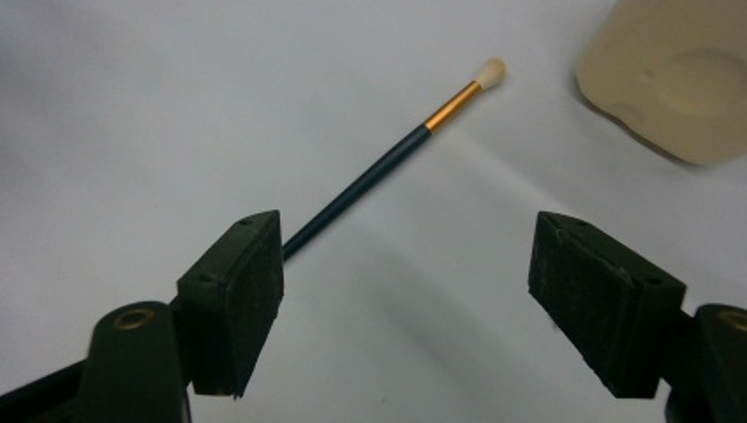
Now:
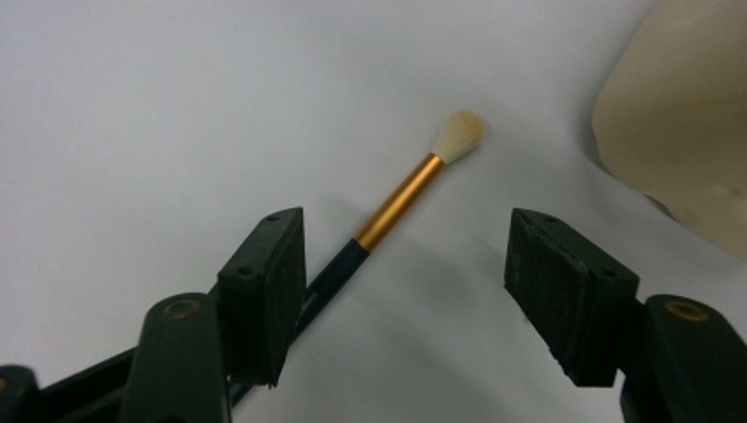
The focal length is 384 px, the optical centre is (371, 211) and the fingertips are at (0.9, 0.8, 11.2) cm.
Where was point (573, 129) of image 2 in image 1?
[563, 80]
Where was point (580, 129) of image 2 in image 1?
[568, 79]
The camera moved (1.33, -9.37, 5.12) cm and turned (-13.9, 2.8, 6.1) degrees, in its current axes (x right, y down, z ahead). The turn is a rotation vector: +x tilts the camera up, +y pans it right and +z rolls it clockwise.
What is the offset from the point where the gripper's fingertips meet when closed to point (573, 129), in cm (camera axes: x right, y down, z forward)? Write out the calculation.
In image 1: (563, 80)
Lens distortion: small
With the camera's turn undone = (563, 80) rotated by (13.9, -2.8, -6.1) degrees = (541, -53)
Parallax in y = -53 − 129 = -182 px
Pixels from centre = -53 − 211 = -264 px
Depth = (focal length × move down − pixels from centre × move ahead) / parallax = (384 × (-9.37) − (-264) × 5.12) / (-182) = (-3598.08 − (-1351.68)) / (-182) = -2246.4 / (-182) = 12.3 cm
Right of the camera = (x − centre x) × depth / focal length = (573 − 371) × 12.3 / 384 = 6.5 cm
Down from the camera = (y − centre y) × depth / focal length = (129 − 211) × 12.3 / 384 = -2.6 cm
From the fingertips = (right, down, depth) − fingertips = (6.5, -2.6, 12.3) − (0.9, 0.8, 11.2) = (5.6, -3.4, 1.1) cm
Would closing now pinch that exact spot? no
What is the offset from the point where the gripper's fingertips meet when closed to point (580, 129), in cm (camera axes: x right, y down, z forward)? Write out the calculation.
In image 1: (568, 79)
Lens distortion: small
With the camera's turn undone = (568, 79) rotated by (13.9, -2.8, -6.1) degrees = (547, -55)
Parallax in y = -55 − 129 = -184 px
Pixels from centre = -55 − 211 = -266 px
Depth = (focal length × move down − pixels from centre × move ahead) / parallax = (384 × (-9.37) − (-266) × 5.12) / (-184) = (-3598.08 − (-1361.92)) / (-184) = -2236.16 / (-184) = 12.2 cm
Right of the camera = (x − centre x) × depth / focal length = (580 − 371) × 12.2 / 384 = 6.6 cm
Down from the camera = (y − centre y) × depth / focal length = (129 − 211) × 12.2 / 384 = -2.6 cm
From the fingertips = (right, down, depth) − fingertips = (6.6, -2.6, 12.2) − (0.9, 0.8, 11.2) = (5.7, -3.4, 1.0) cm
Would closing now pinch that exact spot? no
